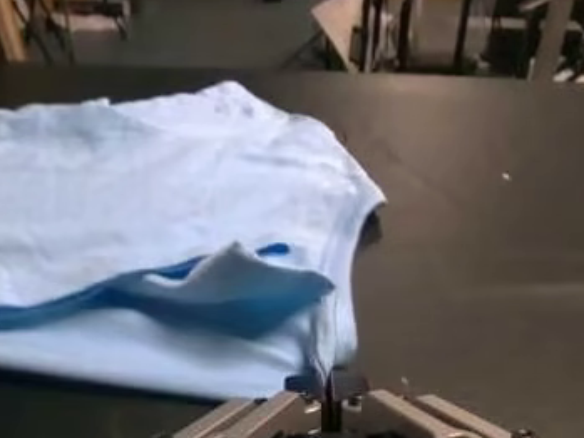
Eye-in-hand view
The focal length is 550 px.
the surface at (245, 213) depth from viewpoint	329 mm.
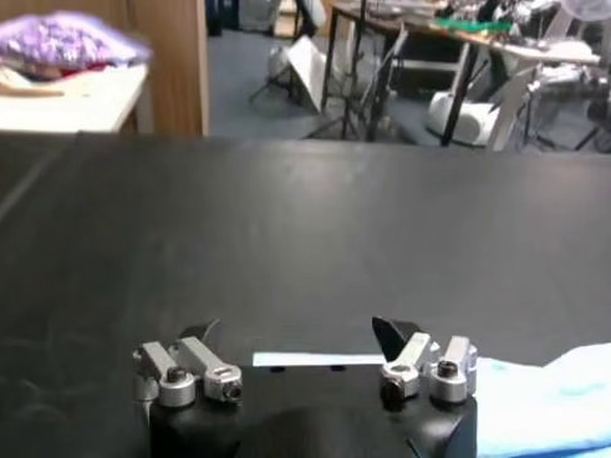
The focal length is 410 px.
the surface at (509, 325) depth from viewpoint	337 mm.
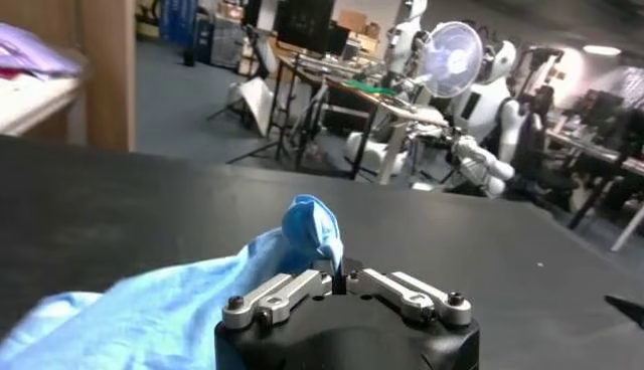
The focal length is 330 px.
the surface at (544, 19) depth from viewpoint	5611 mm.
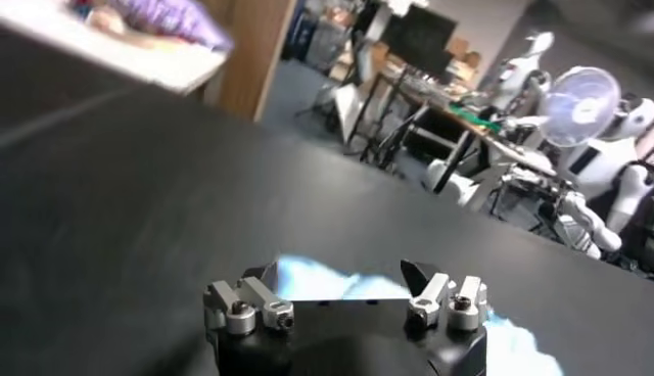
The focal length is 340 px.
the surface at (415, 96) depth from viewpoint	2206 mm.
